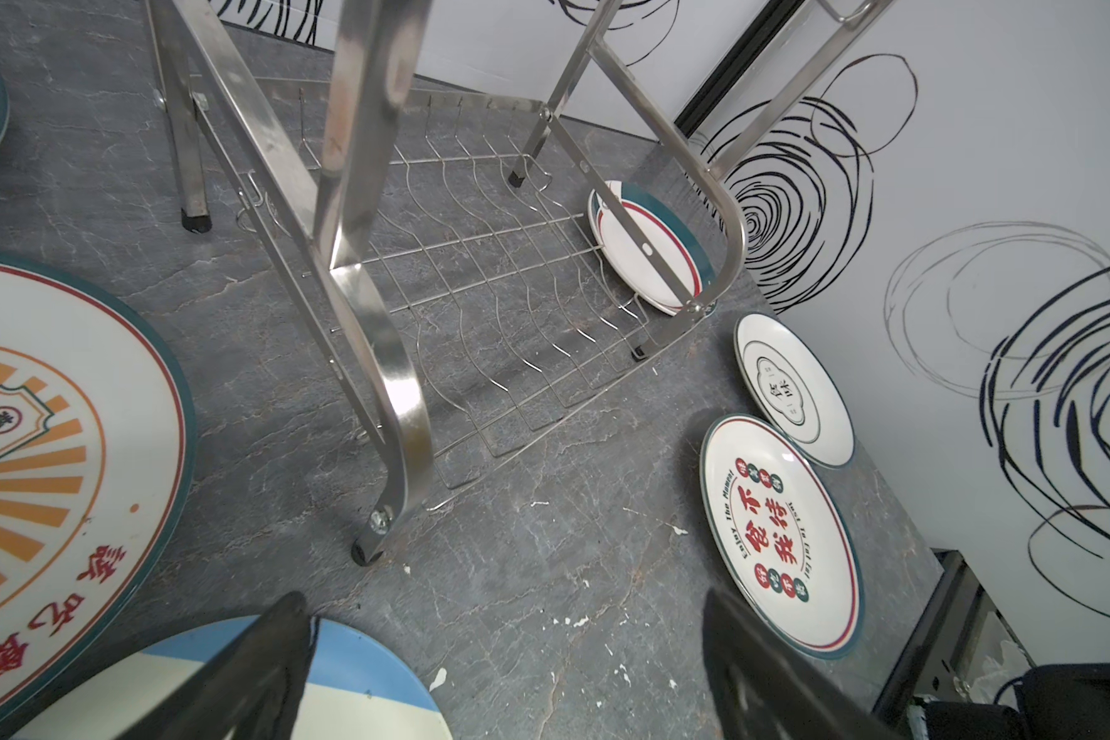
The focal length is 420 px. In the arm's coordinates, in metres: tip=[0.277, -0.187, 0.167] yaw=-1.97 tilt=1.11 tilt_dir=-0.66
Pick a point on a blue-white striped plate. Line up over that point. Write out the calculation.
Blue-white striped plate: at (364, 694)
Spot straight below the gripper: (362, 644)
Offset right in the image ≈ 0.006 m
Offset up in the image ≈ -0.019 m
Image right, in the arm's axes = (cos(yaw), sin(yaw)) = (cos(-1.97), sin(-1.97)) = (-0.389, -0.921)
Image up, in the arm's axes = (-sin(yaw), cos(yaw)) = (0.921, -0.389)
Move = offset right · image right + offset up · image up = 0.006 · (-0.389, -0.921) + (-0.019) · (0.921, -0.389) = (-0.020, 0.002) m
Goal = tip + move = (0.277, -0.187) + (-0.020, 0.002) = (0.257, -0.185) m
Distance to move = √((-0.020)² + 0.002²) = 0.02010 m
Lined up before the move (within 0.02 m)? 0.02010 ≥ 0.02, so no
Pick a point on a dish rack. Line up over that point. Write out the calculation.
Dish rack: at (490, 325)
Spot straight below the gripper: (362, 644)
Offset right in the image ≈ 0.069 m
Offset up in the image ≈ 0.216 m
Image right, in the arm's axes = (cos(yaw), sin(yaw)) = (cos(-1.97), sin(-1.97)) = (-0.389, -0.921)
Image up, in the arm's axes = (-sin(yaw), cos(yaw)) = (0.921, -0.389)
Move = offset right · image right + offset up · image up = 0.069 · (-0.389, -0.921) + 0.216 · (0.921, -0.389) = (0.172, -0.148) m
Goal = tip + move = (0.277, -0.187) + (0.172, -0.148) = (0.449, -0.335) m
Distance to move = √(0.172² + (-0.148)²) = 0.227 m
Lined up before the move (within 0.02 m)? 0.227 ≥ 0.02, so no
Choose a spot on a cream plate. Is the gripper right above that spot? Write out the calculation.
Cream plate: at (778, 529)
Spot straight below the gripper: (362, 644)
Offset right in the image ≈ 0.373 m
Offset up in the image ≈ 0.089 m
Image right, in the arm's axes = (cos(yaw), sin(yaw)) = (cos(-1.97), sin(-1.97)) = (-0.389, -0.921)
Image up, in the arm's axes = (-sin(yaw), cos(yaw)) = (0.921, -0.389)
Move = offset right · image right + offset up · image up = 0.373 · (-0.389, -0.921) + 0.089 · (0.921, -0.389) = (-0.063, -0.378) m
Goal = tip + move = (0.277, -0.187) + (-0.063, -0.378) = (0.214, -0.565) m
Distance to move = √((-0.063)² + (-0.378)²) = 0.383 m
Lined up (within 0.02 m)? 0.383 ≥ 0.02, so no
